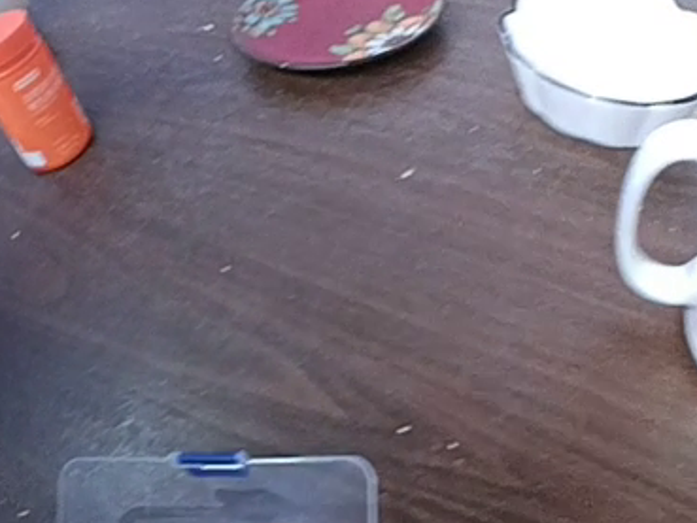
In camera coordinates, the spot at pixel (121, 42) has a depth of 51.8 cm.
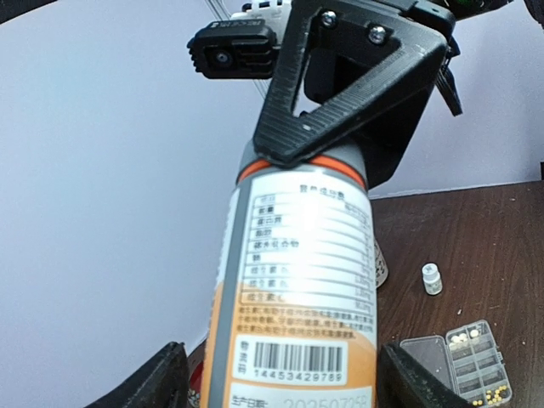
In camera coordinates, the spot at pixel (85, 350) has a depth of 47.7 cm.
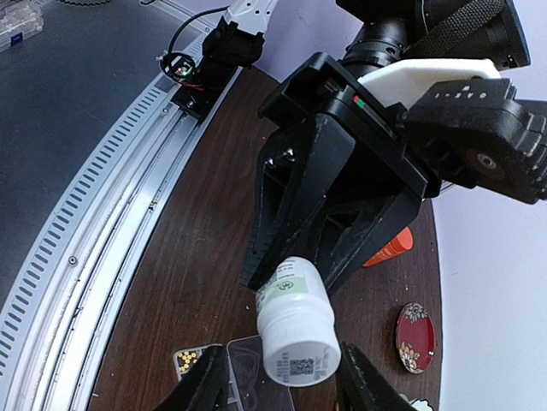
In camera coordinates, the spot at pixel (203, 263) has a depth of 37.1 cm.
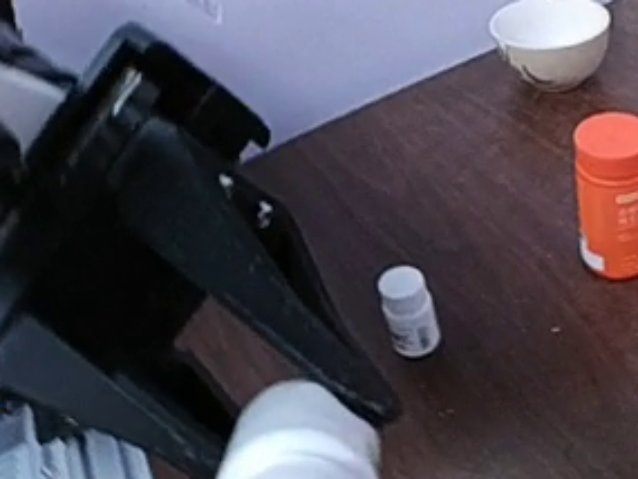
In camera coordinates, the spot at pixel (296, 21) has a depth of 77.0 cm.
